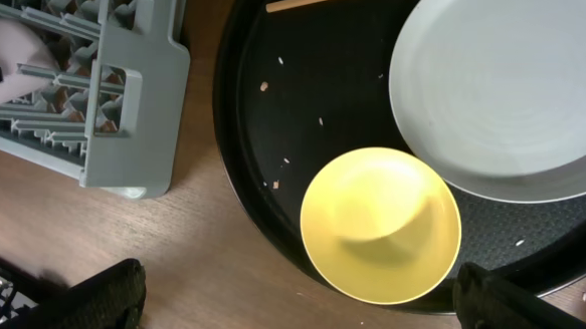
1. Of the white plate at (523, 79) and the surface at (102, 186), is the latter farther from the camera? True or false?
true
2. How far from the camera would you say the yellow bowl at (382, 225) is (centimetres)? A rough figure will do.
29 centimetres
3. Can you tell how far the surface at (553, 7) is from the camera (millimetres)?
234 millimetres
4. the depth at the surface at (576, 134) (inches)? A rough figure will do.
9 inches
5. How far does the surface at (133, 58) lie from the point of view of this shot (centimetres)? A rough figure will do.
29 centimetres
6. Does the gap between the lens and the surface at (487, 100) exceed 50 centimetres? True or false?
false
